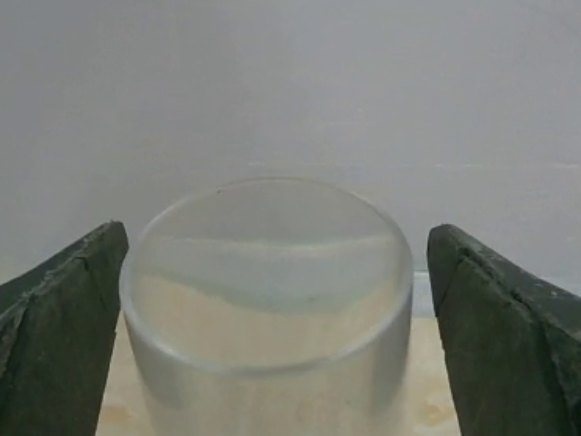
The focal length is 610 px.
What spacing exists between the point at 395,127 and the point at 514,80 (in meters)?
0.068

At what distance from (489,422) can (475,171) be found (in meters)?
0.267

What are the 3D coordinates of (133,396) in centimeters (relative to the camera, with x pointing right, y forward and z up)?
(-8.7, 34.5, -9.8)

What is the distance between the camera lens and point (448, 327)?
133 millimetres

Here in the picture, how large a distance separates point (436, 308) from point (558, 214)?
0.859ft

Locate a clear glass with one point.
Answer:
[268,348]

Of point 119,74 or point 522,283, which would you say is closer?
point 522,283

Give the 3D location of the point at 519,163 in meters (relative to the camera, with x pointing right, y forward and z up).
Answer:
(0.132, 0.354, 0.032)

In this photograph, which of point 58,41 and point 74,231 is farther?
point 74,231

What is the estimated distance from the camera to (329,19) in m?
0.312

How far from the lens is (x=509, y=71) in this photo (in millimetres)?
321

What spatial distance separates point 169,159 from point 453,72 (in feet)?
0.569

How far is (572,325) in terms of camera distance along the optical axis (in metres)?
0.088

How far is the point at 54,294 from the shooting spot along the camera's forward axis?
103 mm

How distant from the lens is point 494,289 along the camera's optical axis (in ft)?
0.346

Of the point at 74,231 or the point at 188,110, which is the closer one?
the point at 188,110

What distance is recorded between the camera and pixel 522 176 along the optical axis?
35.9 cm

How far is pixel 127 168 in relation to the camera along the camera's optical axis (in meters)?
0.380
